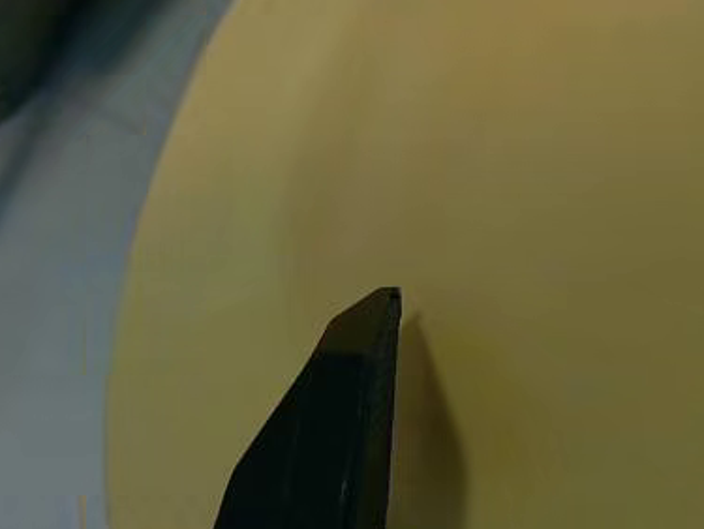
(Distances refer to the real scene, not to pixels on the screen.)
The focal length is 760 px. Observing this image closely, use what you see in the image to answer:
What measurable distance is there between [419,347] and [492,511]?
2.6 centimetres

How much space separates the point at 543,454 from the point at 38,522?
3.063 ft

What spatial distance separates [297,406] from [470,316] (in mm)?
35

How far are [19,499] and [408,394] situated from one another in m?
0.94

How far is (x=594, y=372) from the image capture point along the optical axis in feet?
0.32

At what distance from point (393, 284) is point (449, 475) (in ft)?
0.11

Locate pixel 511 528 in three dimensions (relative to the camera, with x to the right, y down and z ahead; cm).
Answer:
(2.0, 3.2, 9.4)

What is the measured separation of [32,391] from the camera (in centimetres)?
98.4

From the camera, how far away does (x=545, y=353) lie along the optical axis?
0.332 ft

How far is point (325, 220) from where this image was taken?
140 millimetres

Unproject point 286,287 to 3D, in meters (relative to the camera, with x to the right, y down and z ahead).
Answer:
(-0.011, 0.004, 0.137)

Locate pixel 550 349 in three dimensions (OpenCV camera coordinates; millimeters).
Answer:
(27, 12, 101)

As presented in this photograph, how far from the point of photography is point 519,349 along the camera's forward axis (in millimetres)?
104

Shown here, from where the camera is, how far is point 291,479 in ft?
0.25

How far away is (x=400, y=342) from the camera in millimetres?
116

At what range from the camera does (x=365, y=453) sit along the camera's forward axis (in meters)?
0.08

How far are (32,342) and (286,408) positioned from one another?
3.320ft

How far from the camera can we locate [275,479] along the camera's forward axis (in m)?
0.08
